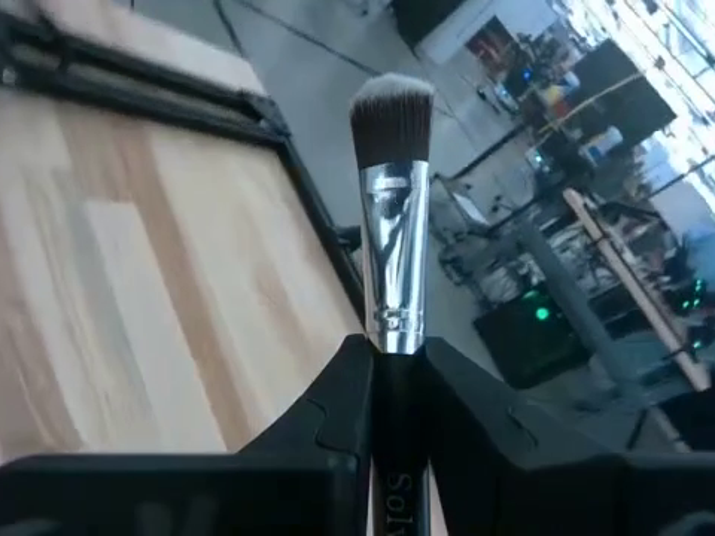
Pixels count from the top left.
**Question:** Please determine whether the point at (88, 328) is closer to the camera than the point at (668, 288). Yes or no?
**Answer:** Yes

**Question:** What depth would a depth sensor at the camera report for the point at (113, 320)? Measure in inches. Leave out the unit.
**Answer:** 13.0

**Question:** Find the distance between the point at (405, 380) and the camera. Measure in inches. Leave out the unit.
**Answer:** 3.7

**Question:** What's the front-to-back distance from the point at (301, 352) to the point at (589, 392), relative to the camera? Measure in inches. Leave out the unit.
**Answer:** 104.1

